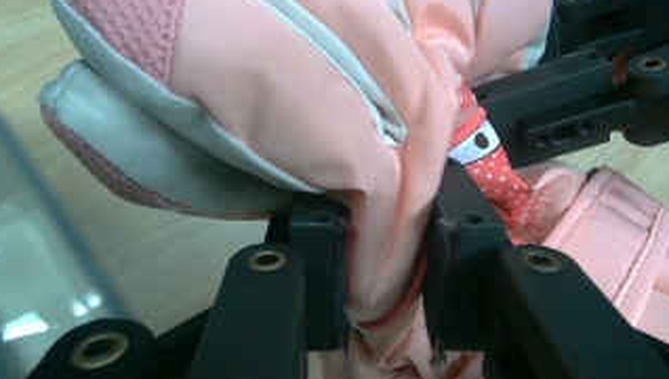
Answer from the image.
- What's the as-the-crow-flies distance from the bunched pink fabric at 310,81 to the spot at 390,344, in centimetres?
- Approx. 5.5 cm.
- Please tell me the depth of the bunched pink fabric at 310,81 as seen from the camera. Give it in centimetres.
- Approx. 7.2 cm.
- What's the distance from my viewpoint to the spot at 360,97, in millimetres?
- Approx. 76 mm.
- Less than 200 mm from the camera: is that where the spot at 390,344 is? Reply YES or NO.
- YES.
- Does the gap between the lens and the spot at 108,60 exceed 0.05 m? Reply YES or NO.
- YES.
